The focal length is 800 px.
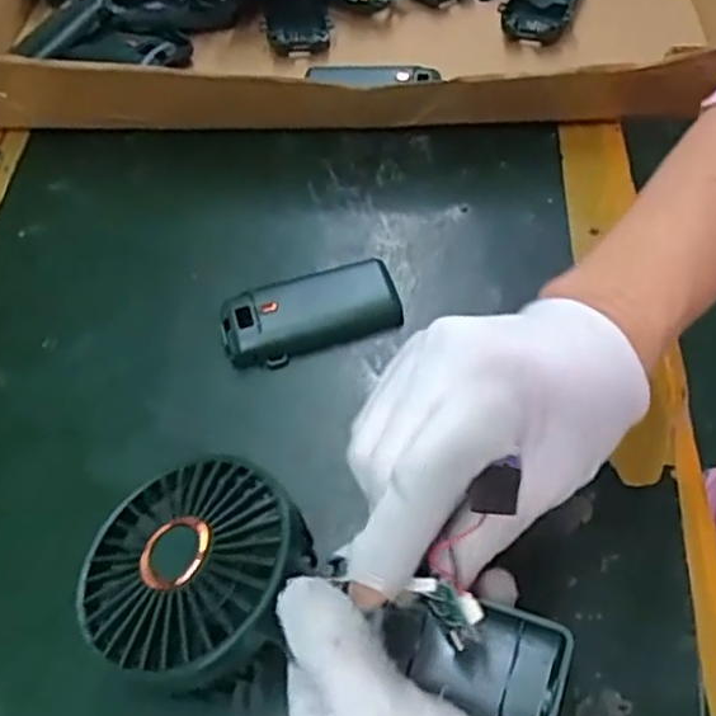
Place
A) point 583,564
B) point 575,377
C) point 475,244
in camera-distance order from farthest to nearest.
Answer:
point 475,244
point 583,564
point 575,377

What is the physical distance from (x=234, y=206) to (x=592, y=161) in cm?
22.5

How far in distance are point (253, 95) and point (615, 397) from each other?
31.7 centimetres

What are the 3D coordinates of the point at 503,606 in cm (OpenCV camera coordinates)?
(5.2, 8.9, 28.7)

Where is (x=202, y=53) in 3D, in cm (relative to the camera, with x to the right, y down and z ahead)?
(-11.3, -22.3, 58.2)

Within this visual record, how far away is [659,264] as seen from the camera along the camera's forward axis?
303 millimetres

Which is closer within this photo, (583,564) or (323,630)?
(323,630)

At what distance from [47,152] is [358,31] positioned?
23.5 centimetres

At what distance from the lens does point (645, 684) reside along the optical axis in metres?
0.316

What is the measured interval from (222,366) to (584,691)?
9.04 inches

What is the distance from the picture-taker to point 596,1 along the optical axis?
580 millimetres

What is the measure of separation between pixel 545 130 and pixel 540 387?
0.984ft

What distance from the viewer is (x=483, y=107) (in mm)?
483

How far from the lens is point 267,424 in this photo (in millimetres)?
398

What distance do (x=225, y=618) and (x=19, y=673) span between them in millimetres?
118

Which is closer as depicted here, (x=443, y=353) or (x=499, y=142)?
(x=443, y=353)

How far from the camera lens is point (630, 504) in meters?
0.359

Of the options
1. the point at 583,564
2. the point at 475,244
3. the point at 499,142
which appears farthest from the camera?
the point at 499,142

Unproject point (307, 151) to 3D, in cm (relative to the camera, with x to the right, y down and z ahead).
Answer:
(-3.2, -13.5, 51.9)

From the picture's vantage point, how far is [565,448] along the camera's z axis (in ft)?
0.868

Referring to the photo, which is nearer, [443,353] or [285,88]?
[443,353]

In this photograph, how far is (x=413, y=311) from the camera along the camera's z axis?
1.422ft

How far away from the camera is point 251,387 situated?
0.412m
